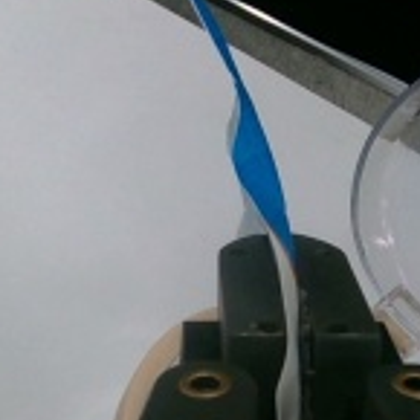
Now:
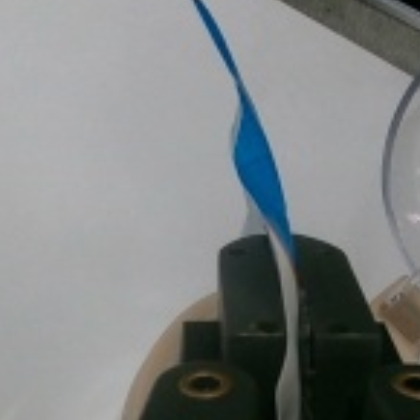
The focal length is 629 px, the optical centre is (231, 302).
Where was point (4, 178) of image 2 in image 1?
[11, 218]
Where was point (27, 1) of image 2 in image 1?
[38, 62]
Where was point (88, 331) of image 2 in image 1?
[84, 360]
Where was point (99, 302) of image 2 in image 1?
[96, 334]
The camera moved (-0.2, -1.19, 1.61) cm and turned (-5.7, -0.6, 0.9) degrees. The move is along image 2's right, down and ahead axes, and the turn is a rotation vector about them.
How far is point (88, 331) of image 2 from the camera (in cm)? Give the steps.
Same point in image 1: (84, 360)
Lens distortion: small
With the camera's turn undone = (84, 360) rotated by (5.7, 0.6, -0.9) degrees = (92, 299)
Shift in y = 299 - 331 = -32 px
Pixels from centre = 299 - 302 = -3 px
Depth = (focal length × move down - pixels from centre × move ahead) / shift = (629 × (-1.19) - (-3) × 1.61) / (-32) = (-748.51 - (-4.83)) / (-32) = -743.68 / (-32) = 23.2 cm
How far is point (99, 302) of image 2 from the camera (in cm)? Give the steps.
Same point in image 1: (96, 334)
Lens distortion: small
With the camera's turn undone = (96, 334) rotated by (5.7, 0.6, -0.9) degrees = (103, 273)
Shift in y = 273 - 302 = -29 px
Pixels from centre = 273 - 302 = -29 px
Depth = (focal length × move down - pixels from centre × move ahead) / shift = (629 × (-1.19) - (-29) × 1.61) / (-29) = (-748.51 - (-46.69)) / (-29) = -701.82 / (-29) = 24.2 cm
